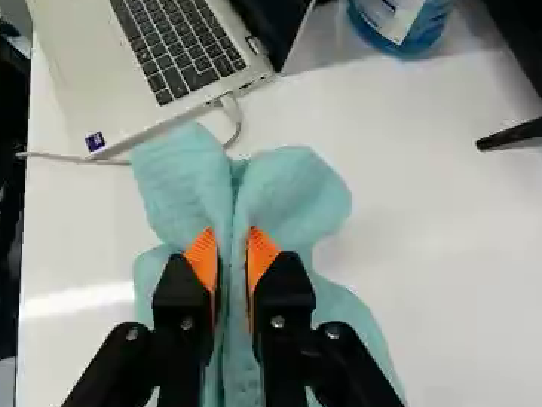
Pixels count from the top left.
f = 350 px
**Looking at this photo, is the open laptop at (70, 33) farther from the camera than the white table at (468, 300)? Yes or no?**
yes

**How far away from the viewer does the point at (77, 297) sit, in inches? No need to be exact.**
Looks like 12in.

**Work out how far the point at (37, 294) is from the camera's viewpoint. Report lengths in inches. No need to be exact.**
About 12in.

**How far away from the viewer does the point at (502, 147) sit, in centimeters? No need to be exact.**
36cm.

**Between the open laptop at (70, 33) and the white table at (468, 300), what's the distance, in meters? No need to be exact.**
Roughly 0.49m in a straight line.

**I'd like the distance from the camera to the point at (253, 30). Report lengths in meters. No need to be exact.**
About 0.39m.

